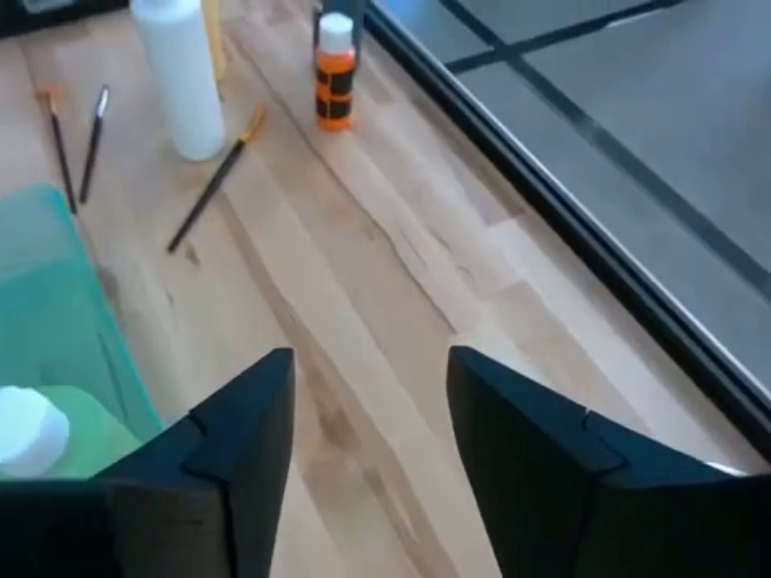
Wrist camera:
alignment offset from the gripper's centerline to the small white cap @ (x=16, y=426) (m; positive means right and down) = [-0.118, 0.051]
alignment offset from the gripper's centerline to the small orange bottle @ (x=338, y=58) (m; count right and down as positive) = [-0.007, -0.080]
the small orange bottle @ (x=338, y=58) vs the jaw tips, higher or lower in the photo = higher
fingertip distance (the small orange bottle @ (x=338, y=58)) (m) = 0.384
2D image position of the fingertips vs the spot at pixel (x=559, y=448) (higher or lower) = higher
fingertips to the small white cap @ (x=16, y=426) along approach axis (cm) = 5.2
